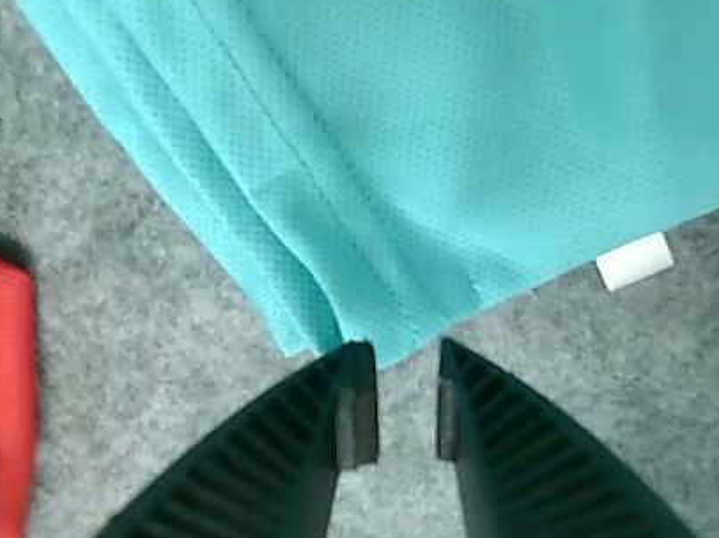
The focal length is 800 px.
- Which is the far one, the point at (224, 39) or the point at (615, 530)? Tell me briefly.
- The point at (224, 39) lies farther out.
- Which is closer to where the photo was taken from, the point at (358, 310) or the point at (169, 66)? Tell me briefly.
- That would be the point at (169, 66).
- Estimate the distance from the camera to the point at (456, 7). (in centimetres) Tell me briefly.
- Looks like 13.1 cm.
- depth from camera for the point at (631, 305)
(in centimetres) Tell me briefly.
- Roughly 16.1 cm from the viewpoint.
